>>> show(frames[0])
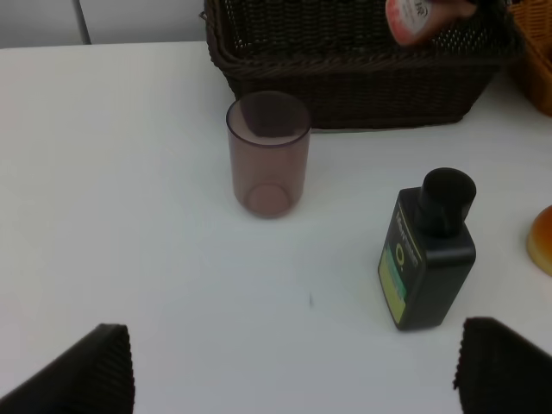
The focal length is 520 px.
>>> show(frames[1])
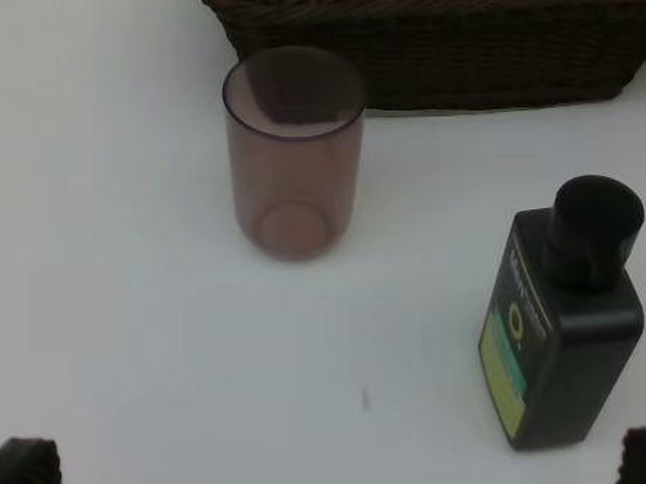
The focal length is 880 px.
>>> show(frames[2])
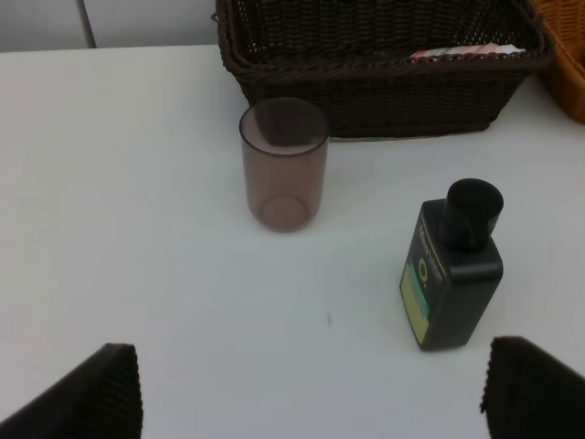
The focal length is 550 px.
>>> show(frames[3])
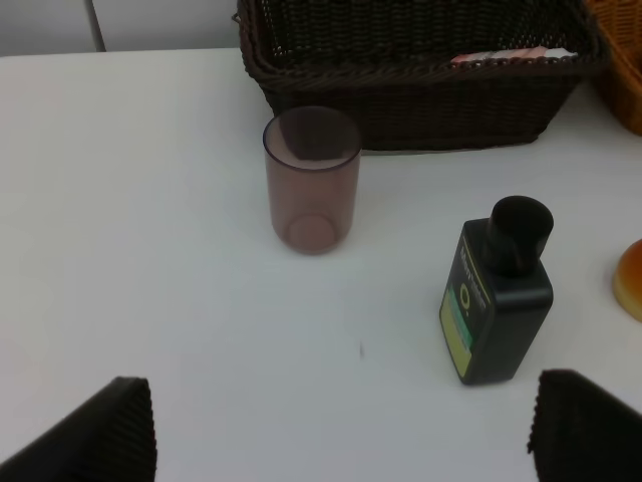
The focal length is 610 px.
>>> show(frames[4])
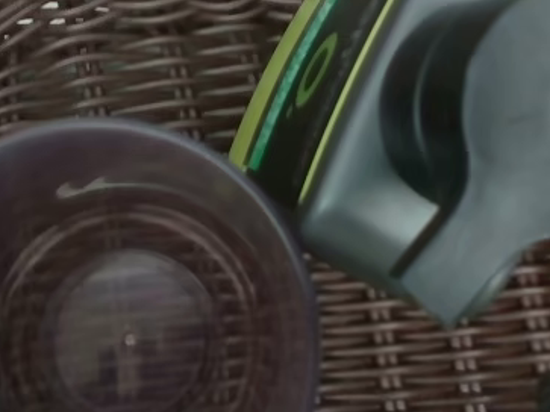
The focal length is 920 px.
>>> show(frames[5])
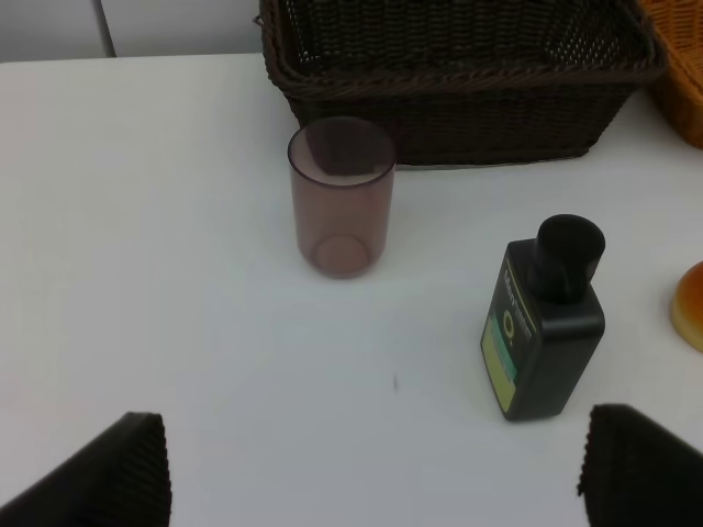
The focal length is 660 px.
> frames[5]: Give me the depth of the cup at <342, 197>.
40.3 centimeters from the camera.
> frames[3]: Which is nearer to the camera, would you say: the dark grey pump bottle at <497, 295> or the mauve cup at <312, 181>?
The dark grey pump bottle, by the look of it.
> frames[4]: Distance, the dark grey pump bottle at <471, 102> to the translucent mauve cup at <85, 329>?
It's about 14.7 centimeters.
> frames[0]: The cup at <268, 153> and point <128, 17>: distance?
Straight line: 34.4 centimeters.
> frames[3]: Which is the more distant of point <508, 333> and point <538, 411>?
I'd go with point <508, 333>.
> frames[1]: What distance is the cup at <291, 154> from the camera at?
40.4 centimeters or so.
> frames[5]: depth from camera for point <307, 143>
42.4 centimeters or so.
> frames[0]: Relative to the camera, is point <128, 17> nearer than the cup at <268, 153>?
nope
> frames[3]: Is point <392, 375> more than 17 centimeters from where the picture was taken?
yep
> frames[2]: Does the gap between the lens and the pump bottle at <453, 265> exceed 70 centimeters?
nope
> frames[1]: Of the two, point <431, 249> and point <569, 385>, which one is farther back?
Point <431, 249> is the more distant one.
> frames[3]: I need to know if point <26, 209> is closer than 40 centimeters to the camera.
nope
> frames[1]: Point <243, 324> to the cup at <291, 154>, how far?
Close to 9.5 centimeters.
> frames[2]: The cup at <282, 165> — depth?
Somewhere near 40.5 centimeters.
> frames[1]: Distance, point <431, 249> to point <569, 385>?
The distance is about 14.2 centimeters.
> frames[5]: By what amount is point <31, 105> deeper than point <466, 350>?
My estimate is 14.2 centimeters.
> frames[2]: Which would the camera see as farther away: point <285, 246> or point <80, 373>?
It would be point <285, 246>.
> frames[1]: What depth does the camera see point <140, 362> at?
Point <140, 362> sits about 42.8 centimeters away.
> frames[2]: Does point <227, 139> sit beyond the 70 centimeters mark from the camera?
nope
